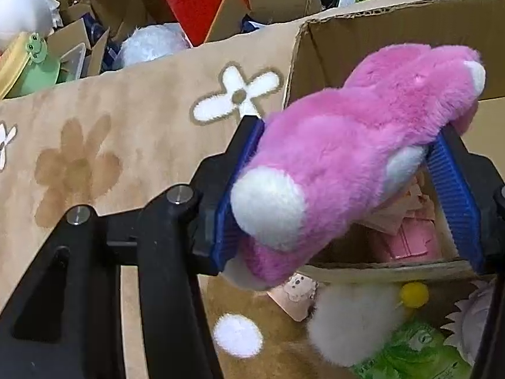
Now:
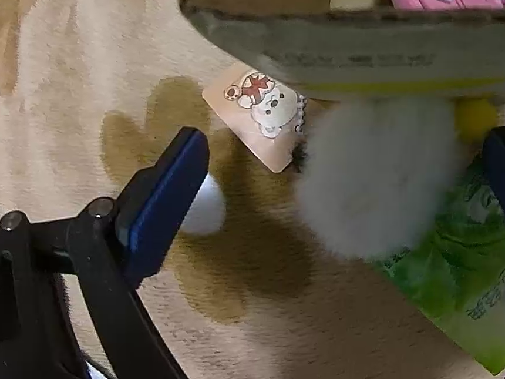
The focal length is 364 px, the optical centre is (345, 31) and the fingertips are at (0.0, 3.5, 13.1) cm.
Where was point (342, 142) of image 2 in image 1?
[332, 305]
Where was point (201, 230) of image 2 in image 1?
[241, 354]
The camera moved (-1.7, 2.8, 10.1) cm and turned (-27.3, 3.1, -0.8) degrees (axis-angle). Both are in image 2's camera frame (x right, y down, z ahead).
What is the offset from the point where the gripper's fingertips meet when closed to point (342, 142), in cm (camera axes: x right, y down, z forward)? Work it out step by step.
Match in image 1: (332, 305)
Lens distortion: too large to triangulate
Depth ≈ 10.3 cm
Right of the camera ≈ -0.1 cm
Down from the camera ≈ 3.3 cm
Offset = (right, down, depth) − fingertips = (-0.1, 3.3, 10.3) − (0.0, 3.5, 13.1) = (-0.1, -0.2, -2.8) cm
Between the fingers? maybe
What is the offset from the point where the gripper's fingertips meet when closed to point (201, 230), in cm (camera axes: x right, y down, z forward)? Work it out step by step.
Match in image 1: (241, 354)
Lens distortion: too large to triangulate
Depth ≈ 13.6 cm
Right of the camera ≈ -6.5 cm
Down from the camera ≈ 9.0 cm
Offset = (right, down, depth) − fingertips = (-6.5, 9.0, 13.6) − (0.0, 3.5, 13.1) = (-6.5, 5.5, 0.5) cm
Between the fingers? no
